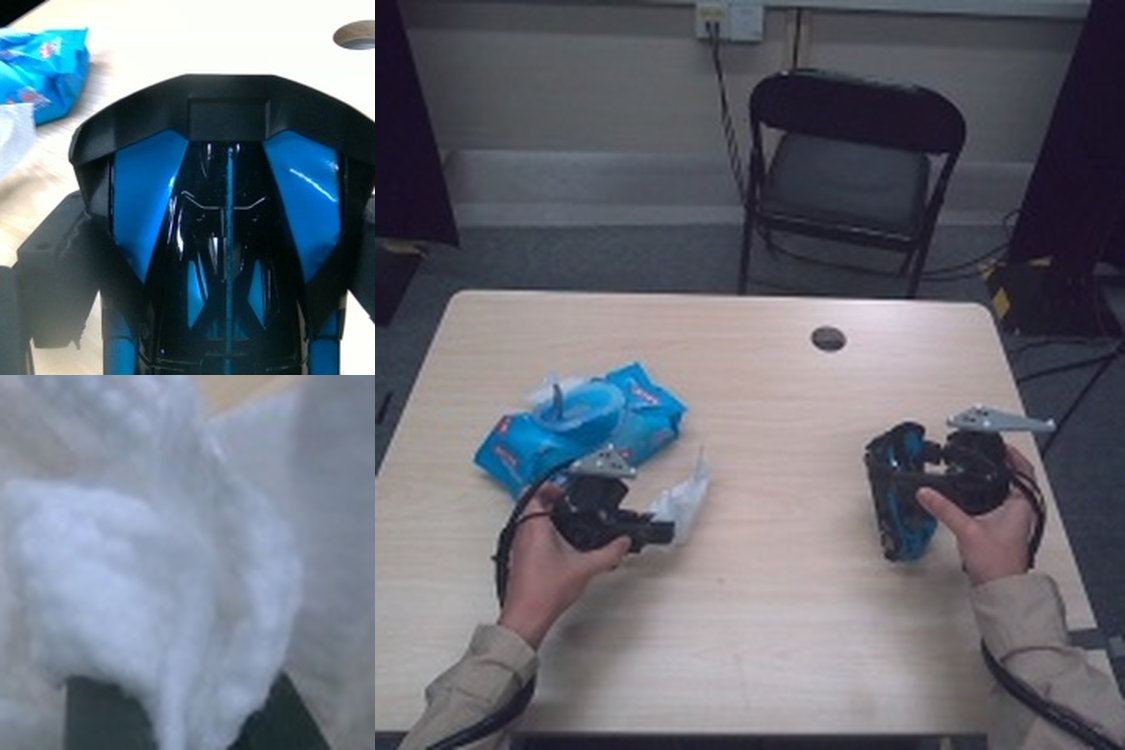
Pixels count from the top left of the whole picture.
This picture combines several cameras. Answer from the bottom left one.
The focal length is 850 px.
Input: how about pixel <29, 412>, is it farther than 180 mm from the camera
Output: no
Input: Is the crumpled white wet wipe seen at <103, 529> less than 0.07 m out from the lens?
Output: no
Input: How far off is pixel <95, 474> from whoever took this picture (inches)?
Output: I'd say 4 in.
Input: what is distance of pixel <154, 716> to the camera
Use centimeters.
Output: Around 9 cm.
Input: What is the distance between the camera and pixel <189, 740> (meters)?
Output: Roughly 0.09 m from the viewpoint.
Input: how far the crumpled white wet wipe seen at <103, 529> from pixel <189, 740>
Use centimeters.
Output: Somewhere around 3 cm.
